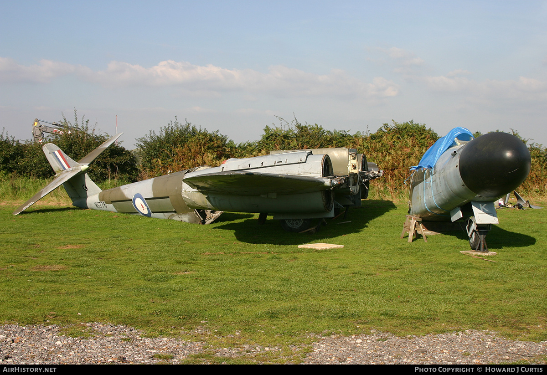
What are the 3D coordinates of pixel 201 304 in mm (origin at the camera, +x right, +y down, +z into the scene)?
(-1014, 1644, 5457)

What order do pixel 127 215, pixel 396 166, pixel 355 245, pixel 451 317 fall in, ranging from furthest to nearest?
pixel 396 166, pixel 127 215, pixel 355 245, pixel 451 317

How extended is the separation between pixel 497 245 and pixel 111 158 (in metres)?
20.4

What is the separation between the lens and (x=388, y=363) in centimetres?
352

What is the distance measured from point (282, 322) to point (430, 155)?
761 cm

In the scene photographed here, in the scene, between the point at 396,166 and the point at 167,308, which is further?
the point at 396,166

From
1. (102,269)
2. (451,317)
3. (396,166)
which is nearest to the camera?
(451,317)

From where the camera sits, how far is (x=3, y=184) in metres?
20.2

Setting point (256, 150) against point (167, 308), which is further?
point (256, 150)

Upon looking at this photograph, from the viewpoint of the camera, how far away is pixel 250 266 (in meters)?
8.02

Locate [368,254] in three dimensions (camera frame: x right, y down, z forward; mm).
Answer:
(2252, 1591, 9172)

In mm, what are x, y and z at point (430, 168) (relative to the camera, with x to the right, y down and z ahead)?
(4204, -511, 10383)

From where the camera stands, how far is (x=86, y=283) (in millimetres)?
6531

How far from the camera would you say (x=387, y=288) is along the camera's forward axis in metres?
6.27

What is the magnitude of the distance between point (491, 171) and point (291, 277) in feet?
14.6

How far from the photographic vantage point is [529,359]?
3.62m

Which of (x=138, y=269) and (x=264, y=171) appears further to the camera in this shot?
(x=264, y=171)

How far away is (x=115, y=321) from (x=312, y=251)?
5731 millimetres

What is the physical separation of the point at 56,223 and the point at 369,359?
1324 cm

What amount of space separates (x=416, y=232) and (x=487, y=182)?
3.90 metres

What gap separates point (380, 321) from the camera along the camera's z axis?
482 cm

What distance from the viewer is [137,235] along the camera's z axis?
11.7 metres

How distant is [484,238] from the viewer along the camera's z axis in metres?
8.91
